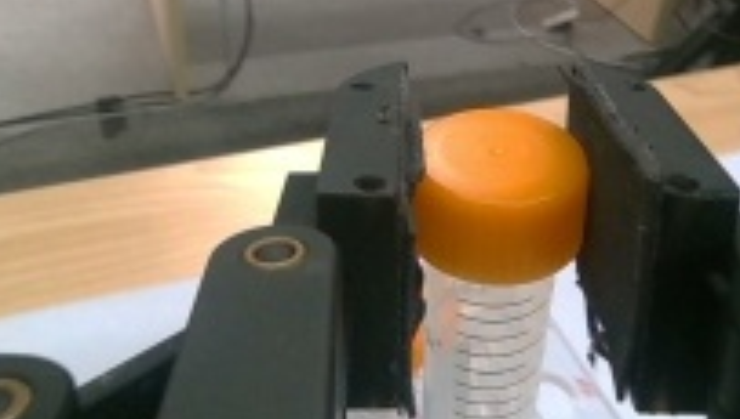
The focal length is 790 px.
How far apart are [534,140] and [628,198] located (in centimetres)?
2.0

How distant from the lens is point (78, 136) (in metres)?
1.519

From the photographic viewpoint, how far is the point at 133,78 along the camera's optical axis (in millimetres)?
1702

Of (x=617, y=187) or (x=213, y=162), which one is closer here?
(x=617, y=187)

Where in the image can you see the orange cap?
(504,194)

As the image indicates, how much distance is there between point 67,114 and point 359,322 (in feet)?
5.264

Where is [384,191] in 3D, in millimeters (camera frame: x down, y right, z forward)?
(-2, 2, 79)

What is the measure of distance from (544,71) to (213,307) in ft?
5.881

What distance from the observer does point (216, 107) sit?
1610 millimetres

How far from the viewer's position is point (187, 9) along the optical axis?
1.674 m

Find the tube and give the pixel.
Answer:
[483,395]

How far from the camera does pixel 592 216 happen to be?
95 mm

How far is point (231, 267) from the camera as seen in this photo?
0.072m

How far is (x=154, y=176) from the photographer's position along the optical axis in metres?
0.410

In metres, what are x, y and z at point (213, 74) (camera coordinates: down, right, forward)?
(-0.292, -0.335, 1.701)

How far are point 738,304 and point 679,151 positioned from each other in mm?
19

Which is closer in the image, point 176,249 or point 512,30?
point 176,249

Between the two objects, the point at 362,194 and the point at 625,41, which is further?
the point at 625,41

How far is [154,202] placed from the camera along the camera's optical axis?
39.7 centimetres
